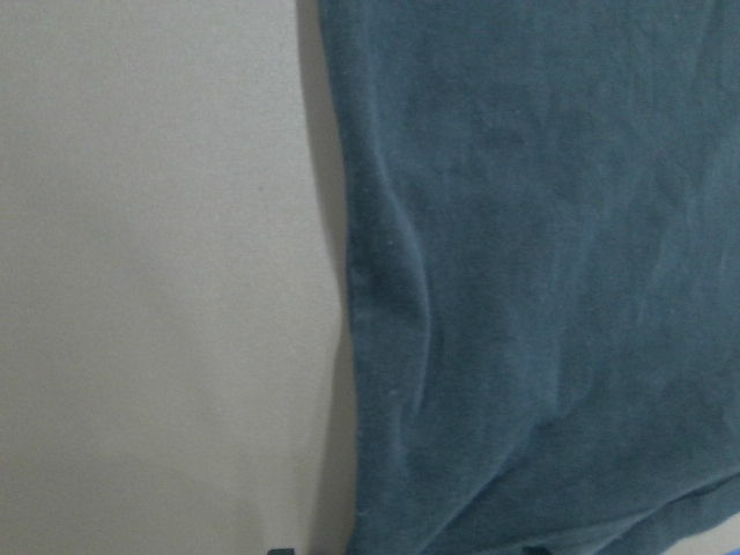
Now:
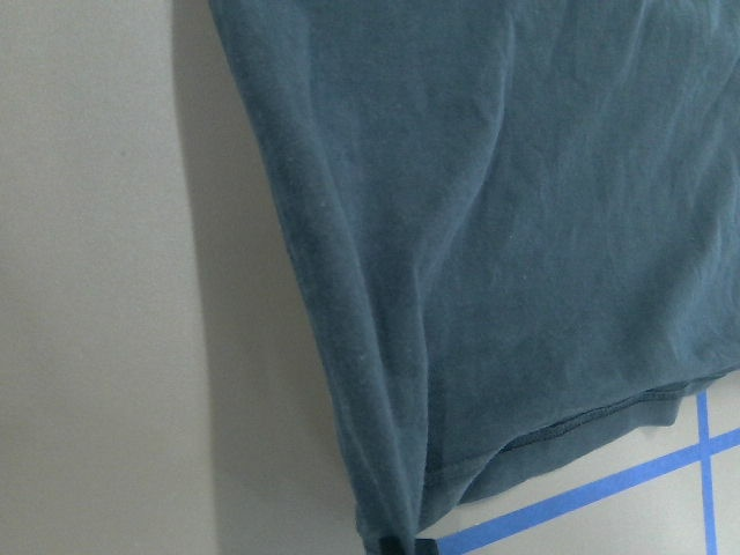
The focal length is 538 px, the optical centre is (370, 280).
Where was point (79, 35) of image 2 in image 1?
[216, 60]
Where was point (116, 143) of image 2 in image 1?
[253, 175]
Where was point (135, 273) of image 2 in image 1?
[272, 315]
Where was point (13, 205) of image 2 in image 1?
[151, 244]
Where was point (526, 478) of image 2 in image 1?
[677, 539]
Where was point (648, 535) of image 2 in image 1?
out of view
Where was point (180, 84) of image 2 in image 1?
[317, 110]
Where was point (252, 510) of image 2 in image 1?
out of view
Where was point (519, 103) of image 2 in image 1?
[665, 116]
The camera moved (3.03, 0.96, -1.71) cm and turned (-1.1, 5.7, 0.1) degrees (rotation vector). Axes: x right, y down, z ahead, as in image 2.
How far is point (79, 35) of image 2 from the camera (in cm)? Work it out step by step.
Match in image 1: (216, 60)
Lens distortion: small
With the camera's turn undone = (216, 60) rotated by (1.1, -5.7, -0.1) degrees = (154, 40)
Disparity in x = 154 − 79 = 75 px
Pixels from centre = 154 − 370 = -216 px
Depth = (focal length × move right − pixels from centre × move ahead) / disparity = (538 × 3.03 − (-216) × (-1.71)) / 75 = (1630.14 − 369.36) / 75 = 1260.78 / 75 = 16.8 cm
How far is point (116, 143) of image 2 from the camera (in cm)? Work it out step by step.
Match in image 1: (253, 175)
Lens distortion: small
With the camera's turn undone = (253, 175) rotated by (1.1, -5.7, -0.1) degrees = (195, 161)
Disparity in x = 195 − 116 = 79 px
Pixels from centre = 195 − 370 = -175 px
Depth = (focal length × move right − pixels from centre × move ahead) / disparity = (538 × 3.03 − (-175) × (-1.71)) / 79 = (1630.14 − 299.25) / 79 = 1330.89 / 79 = 16.8 cm
